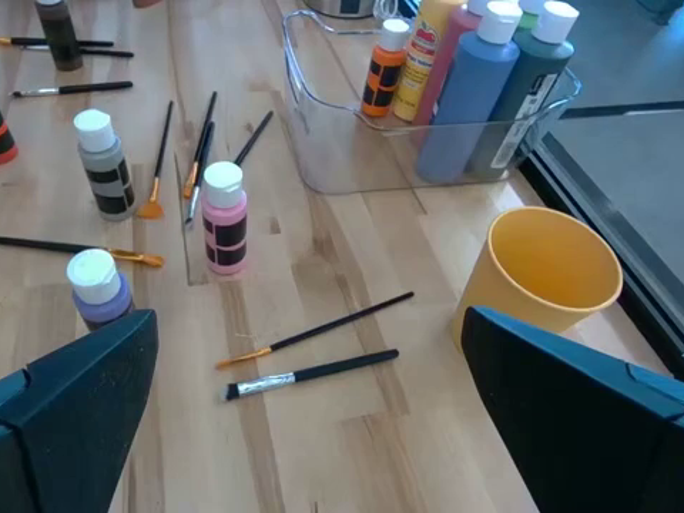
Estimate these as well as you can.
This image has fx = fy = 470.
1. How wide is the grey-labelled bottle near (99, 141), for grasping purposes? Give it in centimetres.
Just about 3.1 centimetres.
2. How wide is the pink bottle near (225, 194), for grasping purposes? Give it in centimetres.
Just about 3.1 centimetres.
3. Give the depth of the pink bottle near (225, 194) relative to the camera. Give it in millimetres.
317 millimetres or so.
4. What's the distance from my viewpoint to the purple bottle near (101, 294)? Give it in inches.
10.6 inches or so.
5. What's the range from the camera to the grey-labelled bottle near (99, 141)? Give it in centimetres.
It's roughly 35.2 centimetres from the lens.
